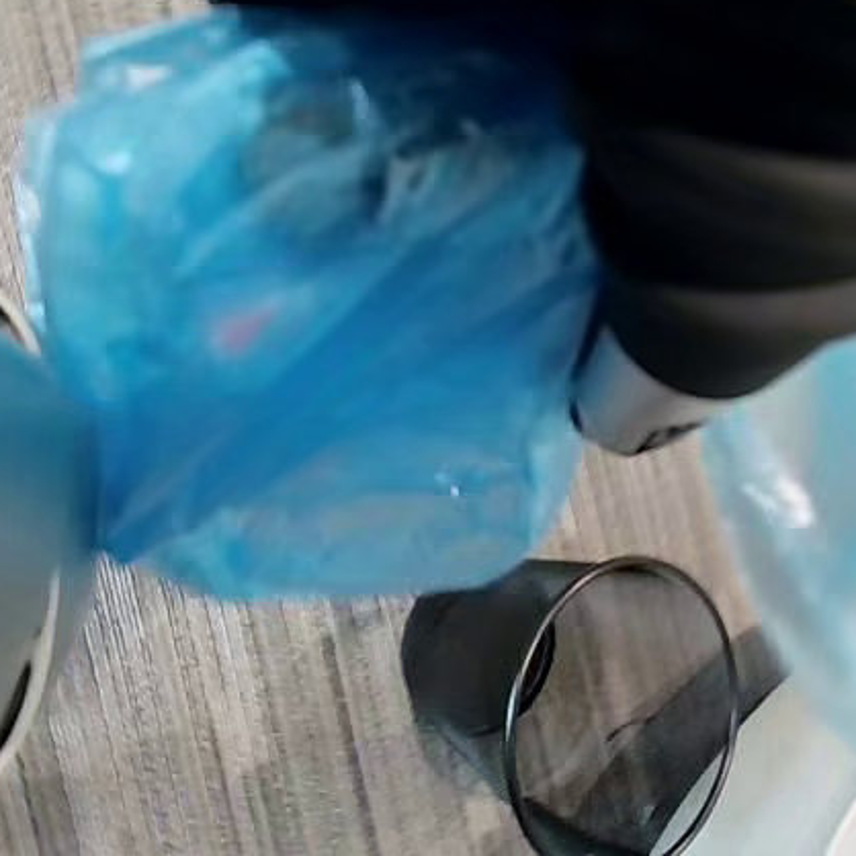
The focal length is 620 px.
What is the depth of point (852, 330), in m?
0.072
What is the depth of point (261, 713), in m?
0.553
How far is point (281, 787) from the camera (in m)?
0.557
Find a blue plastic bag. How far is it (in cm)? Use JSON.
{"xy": [310, 250], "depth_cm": 9.6}
